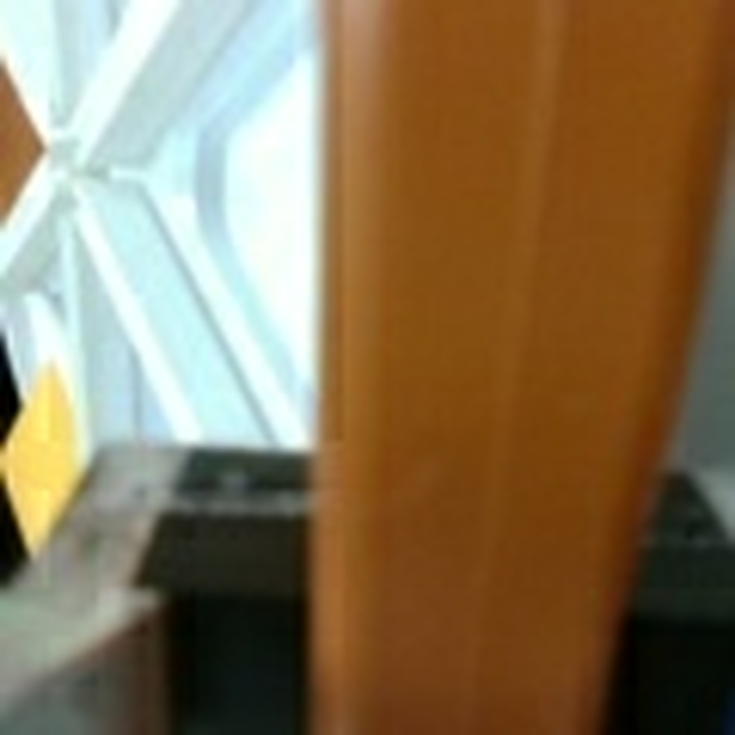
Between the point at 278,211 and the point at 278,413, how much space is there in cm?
3.2

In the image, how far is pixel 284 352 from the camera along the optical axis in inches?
5.87

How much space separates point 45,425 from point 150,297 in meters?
0.117

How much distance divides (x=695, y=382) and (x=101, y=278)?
0.128 metres

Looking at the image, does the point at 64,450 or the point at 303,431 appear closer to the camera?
the point at 303,431

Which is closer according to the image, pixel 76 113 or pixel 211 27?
pixel 211 27

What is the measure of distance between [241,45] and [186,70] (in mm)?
11

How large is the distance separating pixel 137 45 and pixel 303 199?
0.100ft

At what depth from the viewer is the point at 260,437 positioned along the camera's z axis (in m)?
0.141

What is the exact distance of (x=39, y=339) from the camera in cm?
24.8

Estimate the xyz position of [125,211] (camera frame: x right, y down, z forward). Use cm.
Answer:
(-4.7, -3.2, 16.2)

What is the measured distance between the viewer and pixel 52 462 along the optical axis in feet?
0.826

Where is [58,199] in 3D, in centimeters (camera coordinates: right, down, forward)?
(-6.7, -3.9, 18.4)

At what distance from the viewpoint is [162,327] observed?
5.86 inches

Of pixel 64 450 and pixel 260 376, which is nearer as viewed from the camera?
pixel 260 376

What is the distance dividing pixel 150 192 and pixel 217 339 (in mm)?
35

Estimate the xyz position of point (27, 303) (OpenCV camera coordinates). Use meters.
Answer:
(-0.097, -0.025, 0.247)

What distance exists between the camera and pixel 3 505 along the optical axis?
408 mm

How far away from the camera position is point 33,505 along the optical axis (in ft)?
0.883

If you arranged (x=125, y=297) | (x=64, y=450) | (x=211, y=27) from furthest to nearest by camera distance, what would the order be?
(x=64, y=450), (x=125, y=297), (x=211, y=27)

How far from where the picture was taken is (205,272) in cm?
15.8

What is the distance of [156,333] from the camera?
0.148 m

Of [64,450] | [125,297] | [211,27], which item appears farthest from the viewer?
[64,450]
